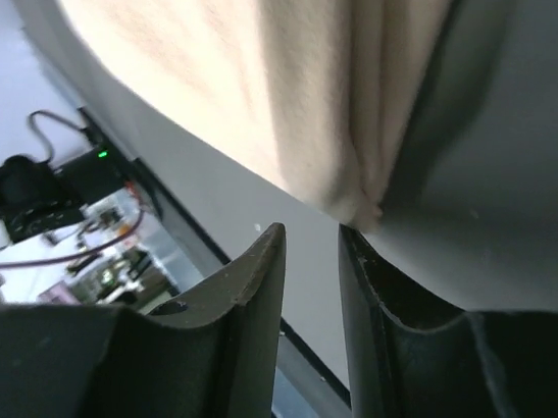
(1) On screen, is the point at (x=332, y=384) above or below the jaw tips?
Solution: The point at (x=332, y=384) appears below the jaw tips in the photo.
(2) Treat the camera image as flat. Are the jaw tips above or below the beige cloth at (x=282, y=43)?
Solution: In the camera image, the jaw tips are below the beige cloth at (x=282, y=43).
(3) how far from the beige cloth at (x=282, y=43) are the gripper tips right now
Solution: The fingertips are 3.3 in from the beige cloth at (x=282, y=43).
